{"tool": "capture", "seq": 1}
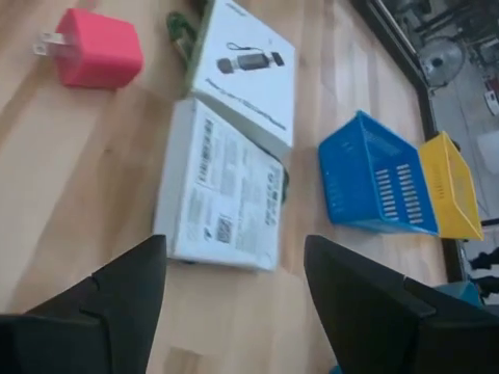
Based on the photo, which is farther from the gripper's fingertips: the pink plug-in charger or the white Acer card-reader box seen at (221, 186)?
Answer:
the pink plug-in charger
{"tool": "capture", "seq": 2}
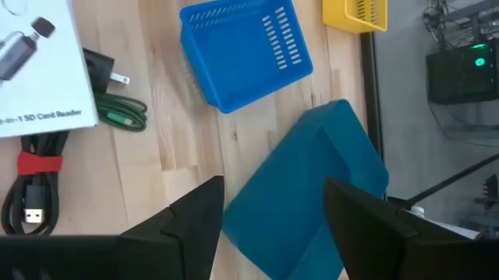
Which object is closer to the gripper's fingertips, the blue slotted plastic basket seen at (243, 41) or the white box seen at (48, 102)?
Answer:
the white box
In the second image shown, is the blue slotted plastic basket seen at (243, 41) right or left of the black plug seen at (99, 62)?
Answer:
right
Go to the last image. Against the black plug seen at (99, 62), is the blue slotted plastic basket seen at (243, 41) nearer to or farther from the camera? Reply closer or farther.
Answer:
farther
